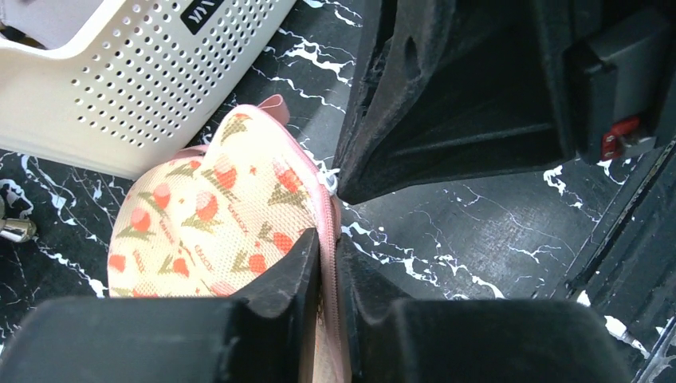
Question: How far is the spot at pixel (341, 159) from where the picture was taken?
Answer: 5 in from the camera.

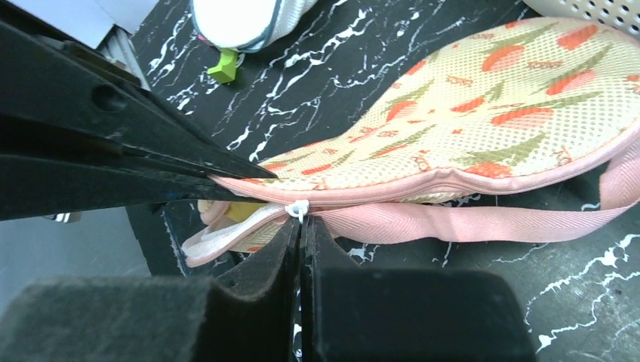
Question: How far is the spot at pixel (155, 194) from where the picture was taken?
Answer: 5 in from the camera.

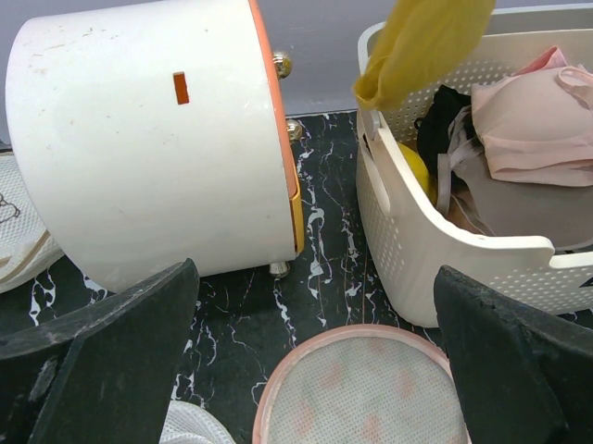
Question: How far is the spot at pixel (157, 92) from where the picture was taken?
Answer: 10 in from the camera.

